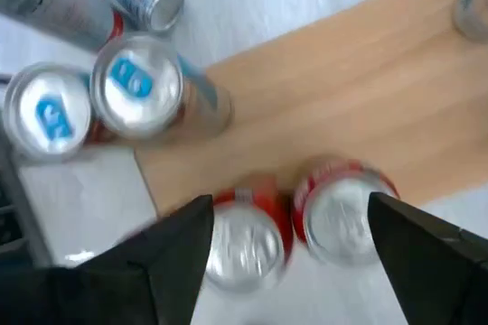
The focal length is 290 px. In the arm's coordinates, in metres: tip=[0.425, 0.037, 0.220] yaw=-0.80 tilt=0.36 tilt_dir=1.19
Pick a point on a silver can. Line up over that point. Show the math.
Silver can: at (48, 104)
Spot straight below the gripper: (296, 190)
Gap right in the image ≈ -0.136 m
Gap up in the image ≈ 0.049 m
Image right, in the arm's axes = (cos(yaw), sin(yaw)) = (cos(-0.80), sin(-0.80)) = (0.697, -0.717)
Image up, in the arm's axes = (-sin(yaw), cos(yaw)) = (0.717, 0.697)
Move = gap right × image right + gap up × image up = -0.136 × (0.697, -0.717) + 0.049 × (0.717, 0.697) = (-0.060, 0.132) m
Goal = tip + move = (0.425, 0.037) + (-0.060, 0.132) = (0.365, 0.169) m
Length of the move = √((-0.060)² + 0.132²) = 0.145 m
Lined up already (within 0.02 m)? 0.145 ≥ 0.02, so no
